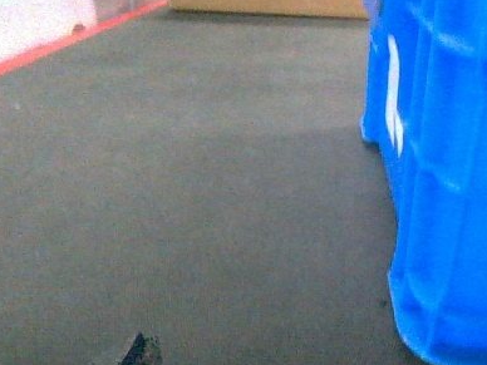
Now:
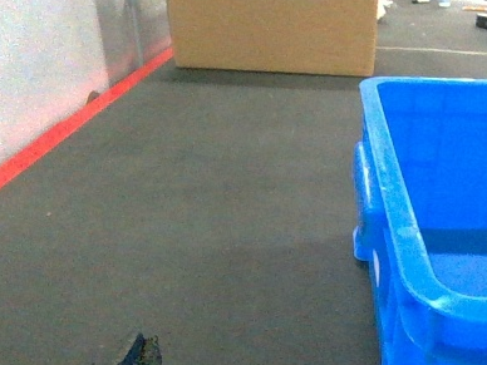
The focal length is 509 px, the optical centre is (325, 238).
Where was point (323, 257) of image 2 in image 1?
[326, 143]
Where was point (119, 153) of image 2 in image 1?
[103, 65]
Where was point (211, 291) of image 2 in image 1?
[197, 167]
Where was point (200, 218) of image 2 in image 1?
[188, 113]
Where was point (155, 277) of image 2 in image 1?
[133, 156]
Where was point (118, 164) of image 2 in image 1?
[101, 74]
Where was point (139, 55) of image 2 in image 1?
[131, 1]
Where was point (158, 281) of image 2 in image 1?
[137, 159]
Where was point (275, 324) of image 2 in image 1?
[271, 194]
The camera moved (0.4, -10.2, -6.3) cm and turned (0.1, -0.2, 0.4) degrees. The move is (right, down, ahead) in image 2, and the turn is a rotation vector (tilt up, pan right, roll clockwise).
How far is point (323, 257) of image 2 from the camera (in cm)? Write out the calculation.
In image 1: (326, 143)
Lens distortion: small
Corrected for the turn = (326, 143) rotated by (-0.1, 0.2, -0.4) degrees = (327, 144)
Shift in y = 144 - 257 = -113 px
Pixels from centre = 144 - 238 = -94 px
Depth = (focal length * move down - pixels from centre * move ahead) / shift = (509 * (-10.2) - (-94) * (-6.3)) / (-113) = (-5191.8 - 592.2) / (-113) = -5784 / (-113) = 51.2 cm
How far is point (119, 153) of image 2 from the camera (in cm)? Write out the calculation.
In image 1: (103, 65)
Lens distortion: small
Corrected for the turn = (103, 65) rotated by (-0.1, 0.2, -0.4) degrees = (104, 68)
Shift in y = 68 - 153 = -85 px
Pixels from centre = 68 - 238 = -170 px
Depth = (focal length * move down - pixels from centre * move ahead) / shift = (509 * (-10.2) - (-170) * (-6.3)) / (-85) = (-5191.8 - 1071) / (-85) = -6262.8 / (-85) = 73.7 cm
